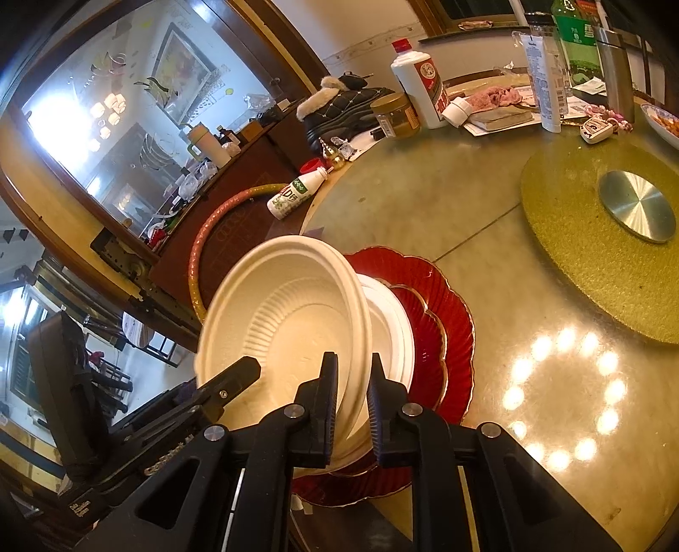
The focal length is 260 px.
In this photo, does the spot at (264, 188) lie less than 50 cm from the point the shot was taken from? Nope
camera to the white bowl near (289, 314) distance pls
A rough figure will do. Depth: 19 cm.
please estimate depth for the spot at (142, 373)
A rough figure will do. Its depth is about 233 cm.
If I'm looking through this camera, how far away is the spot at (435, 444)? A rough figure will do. Roughly 6 cm from the viewpoint.
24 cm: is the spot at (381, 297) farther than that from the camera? Nope
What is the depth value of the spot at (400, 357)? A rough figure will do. Somewhere near 14 cm.
